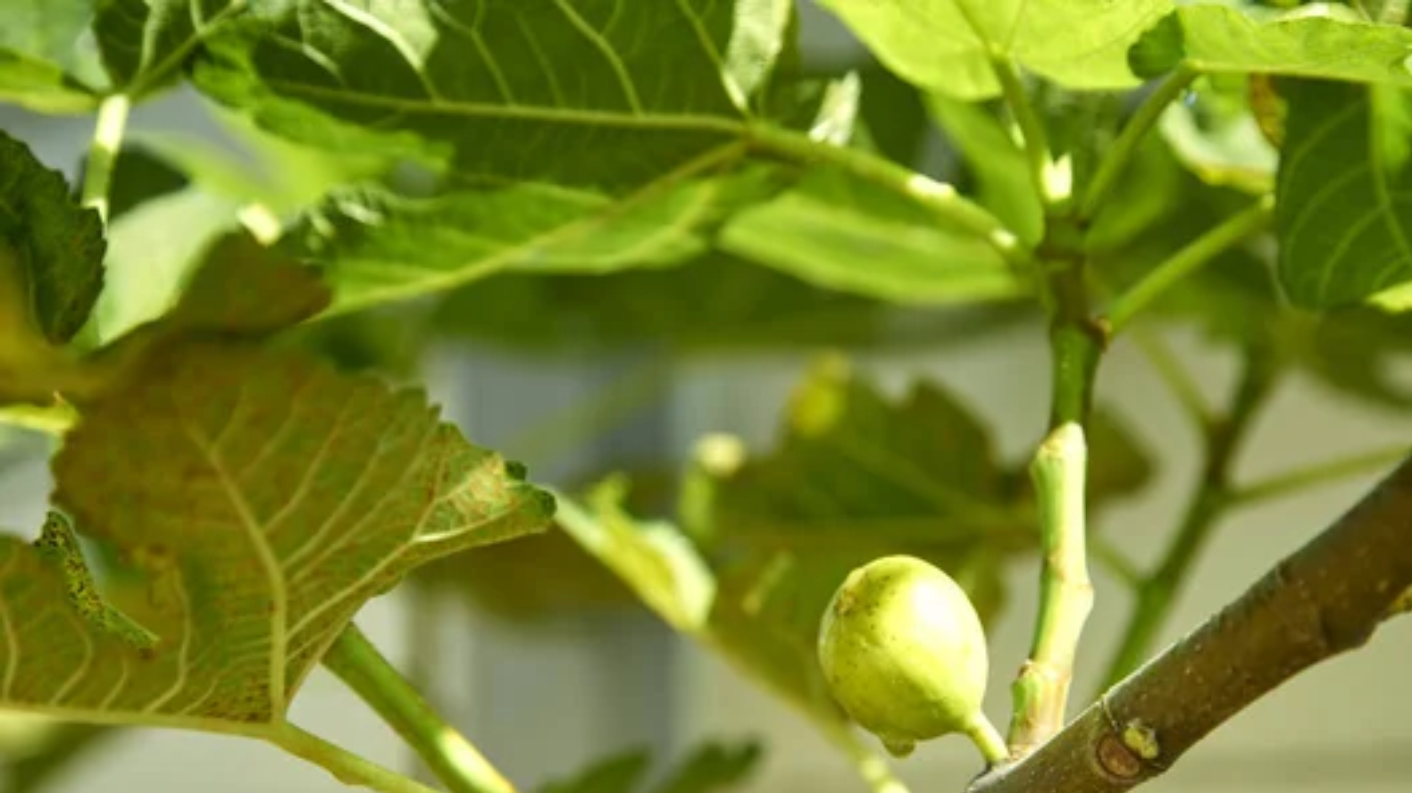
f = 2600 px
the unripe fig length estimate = 34 mm
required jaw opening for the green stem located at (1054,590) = 8 mm
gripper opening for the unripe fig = 24 mm
